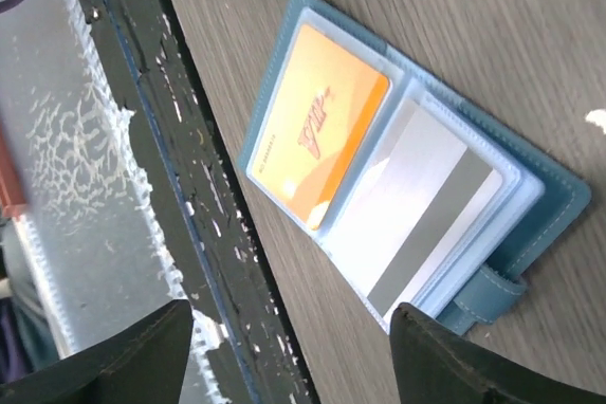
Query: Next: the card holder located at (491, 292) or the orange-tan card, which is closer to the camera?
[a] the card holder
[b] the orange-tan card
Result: a
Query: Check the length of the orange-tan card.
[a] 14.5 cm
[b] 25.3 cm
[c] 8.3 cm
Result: c
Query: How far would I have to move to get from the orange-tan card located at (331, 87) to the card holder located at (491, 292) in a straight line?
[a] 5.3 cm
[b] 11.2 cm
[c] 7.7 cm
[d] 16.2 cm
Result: b
